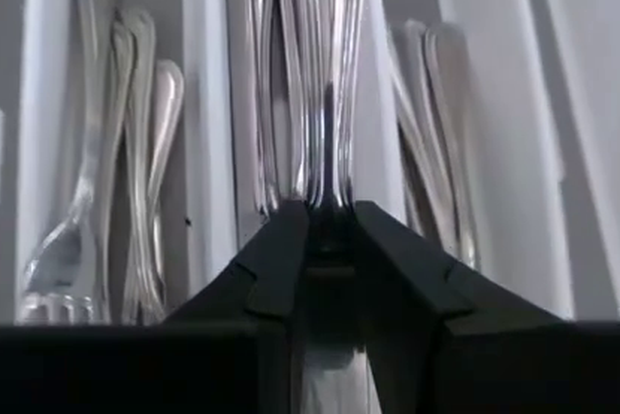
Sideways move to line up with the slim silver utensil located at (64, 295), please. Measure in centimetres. About 8.3 centimetres left.
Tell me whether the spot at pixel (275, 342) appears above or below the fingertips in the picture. In the picture, the spot at pixel (275, 342) is below the fingertips.
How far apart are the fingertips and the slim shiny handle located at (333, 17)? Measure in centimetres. Around 4.7 centimetres, I'd say.
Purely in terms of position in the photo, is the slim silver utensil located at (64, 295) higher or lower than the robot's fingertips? In the photo, the slim silver utensil located at (64, 295) appears lower than the robot's fingertips.
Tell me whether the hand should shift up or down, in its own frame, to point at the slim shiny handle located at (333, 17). It's up in the gripper's frame.
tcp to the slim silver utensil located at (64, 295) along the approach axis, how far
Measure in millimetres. Roughly 36 millimetres ahead of the tips.
